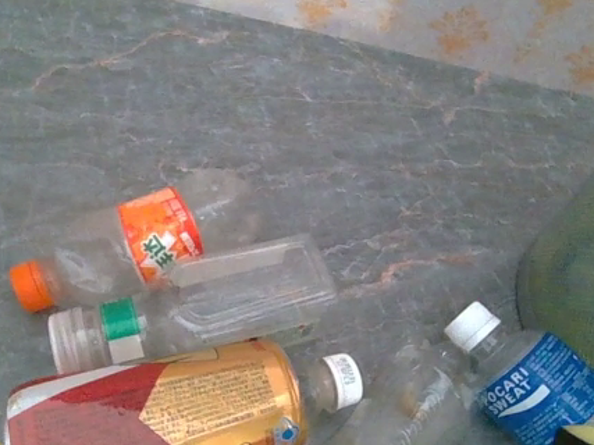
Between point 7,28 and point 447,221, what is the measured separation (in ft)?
1.369

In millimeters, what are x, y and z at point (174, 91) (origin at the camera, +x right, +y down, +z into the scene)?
(-106, -114, 477)

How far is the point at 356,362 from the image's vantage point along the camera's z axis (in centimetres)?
36.0

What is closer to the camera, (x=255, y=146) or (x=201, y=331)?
(x=201, y=331)

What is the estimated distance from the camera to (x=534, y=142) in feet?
1.758

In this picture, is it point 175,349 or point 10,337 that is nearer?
point 175,349

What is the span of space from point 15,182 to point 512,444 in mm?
384

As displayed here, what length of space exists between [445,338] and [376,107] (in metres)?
0.232

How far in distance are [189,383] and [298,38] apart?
39.9cm

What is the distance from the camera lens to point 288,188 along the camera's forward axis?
437 mm

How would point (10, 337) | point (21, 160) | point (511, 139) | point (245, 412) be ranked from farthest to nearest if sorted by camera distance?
point (511, 139), point (21, 160), point (10, 337), point (245, 412)

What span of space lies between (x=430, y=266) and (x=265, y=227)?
0.424 ft

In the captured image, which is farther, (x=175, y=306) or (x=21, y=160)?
(x=21, y=160)

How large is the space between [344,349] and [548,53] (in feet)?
1.289

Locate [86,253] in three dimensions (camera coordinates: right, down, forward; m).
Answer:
(-0.124, 0.019, 0.318)

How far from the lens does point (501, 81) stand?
58.3 centimetres

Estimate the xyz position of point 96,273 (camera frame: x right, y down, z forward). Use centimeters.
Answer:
(-11.9, 3.0, 31.7)

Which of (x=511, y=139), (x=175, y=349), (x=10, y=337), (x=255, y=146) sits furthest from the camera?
(x=511, y=139)

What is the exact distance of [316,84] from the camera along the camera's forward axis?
0.521 meters

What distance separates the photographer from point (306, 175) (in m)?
0.450

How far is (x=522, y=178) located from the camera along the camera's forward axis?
50.1 centimetres

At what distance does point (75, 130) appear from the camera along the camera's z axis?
0.428 metres

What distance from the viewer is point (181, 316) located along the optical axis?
0.965 feet
